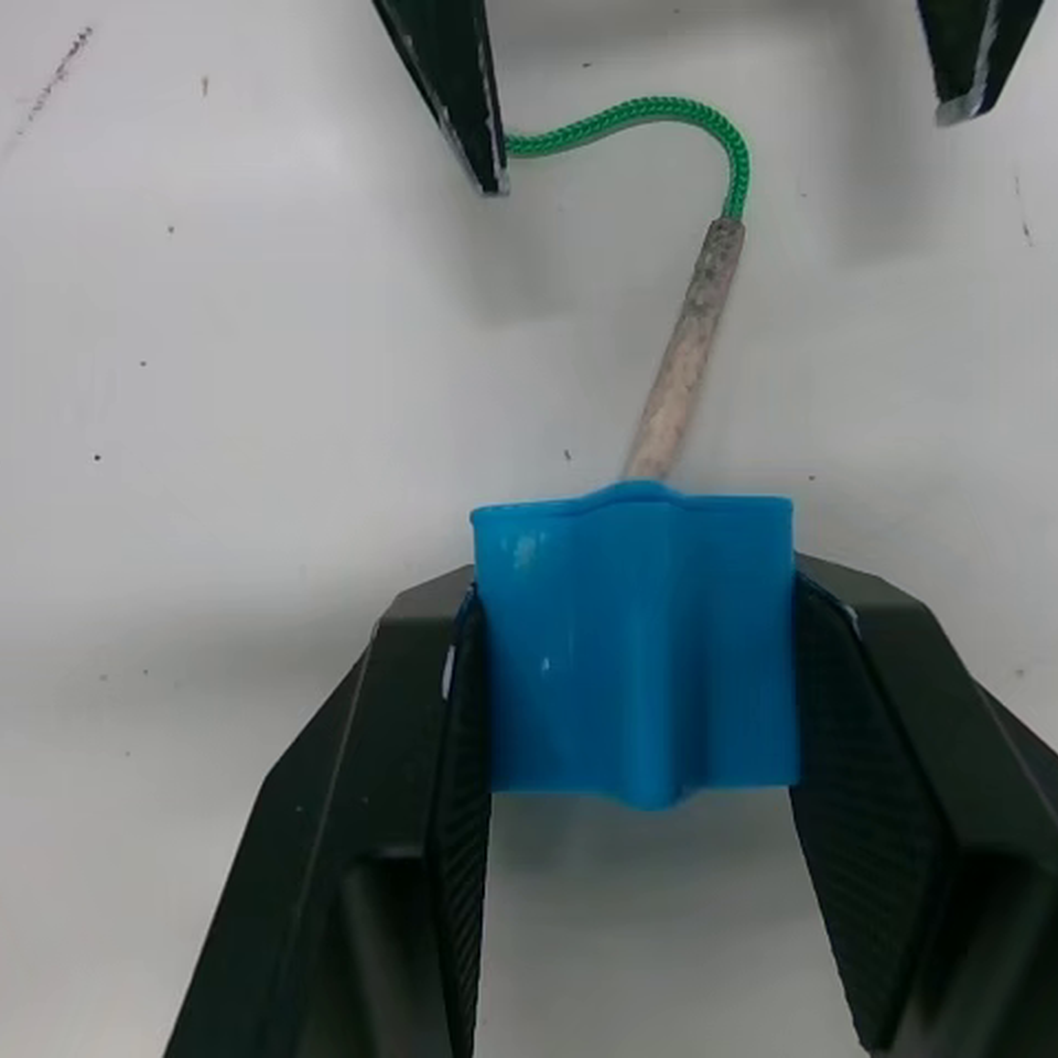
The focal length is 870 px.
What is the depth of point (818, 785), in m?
0.08
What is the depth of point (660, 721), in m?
0.08
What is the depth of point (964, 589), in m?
0.10
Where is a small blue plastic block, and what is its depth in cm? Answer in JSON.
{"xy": [640, 600], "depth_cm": 7.9}
